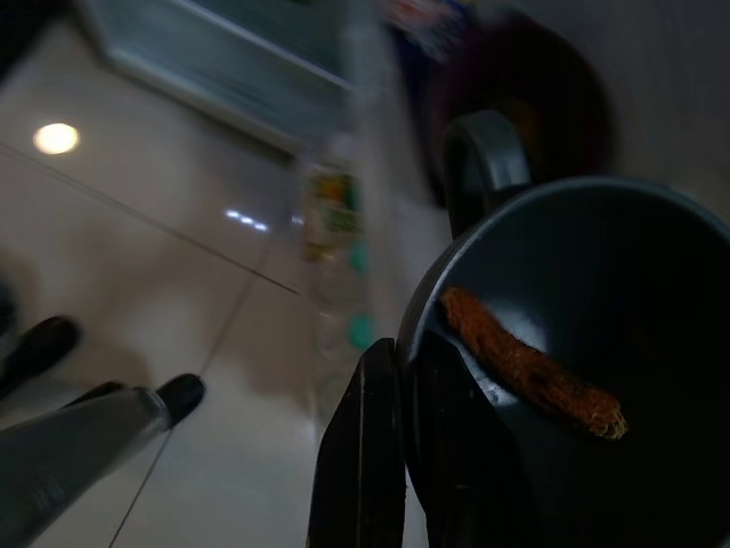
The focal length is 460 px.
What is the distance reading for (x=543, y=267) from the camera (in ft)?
0.44

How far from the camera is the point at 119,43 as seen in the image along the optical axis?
2.737ft

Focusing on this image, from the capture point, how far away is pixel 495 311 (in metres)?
0.14

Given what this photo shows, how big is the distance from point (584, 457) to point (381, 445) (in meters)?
0.09

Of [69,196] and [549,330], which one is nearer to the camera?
[549,330]

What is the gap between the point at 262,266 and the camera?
879 millimetres

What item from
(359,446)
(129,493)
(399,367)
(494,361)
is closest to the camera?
(359,446)

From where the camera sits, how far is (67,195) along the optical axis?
0.83 m

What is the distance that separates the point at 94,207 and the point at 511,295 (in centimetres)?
88.9

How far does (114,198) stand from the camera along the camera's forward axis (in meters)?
0.85

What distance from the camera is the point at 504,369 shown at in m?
0.14

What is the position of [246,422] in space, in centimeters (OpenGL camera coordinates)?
(-20.3, -26.7, -78.7)

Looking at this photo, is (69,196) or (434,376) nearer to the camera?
(434,376)

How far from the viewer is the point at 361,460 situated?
0.225 feet

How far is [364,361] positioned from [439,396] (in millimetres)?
18

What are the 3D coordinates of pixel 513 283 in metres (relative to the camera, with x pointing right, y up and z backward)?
(0.044, -0.005, -0.137)

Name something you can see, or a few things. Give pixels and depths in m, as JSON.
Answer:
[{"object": "dark cup", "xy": [593, 344], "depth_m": 0.145}]

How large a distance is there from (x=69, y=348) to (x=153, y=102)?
48.8 cm
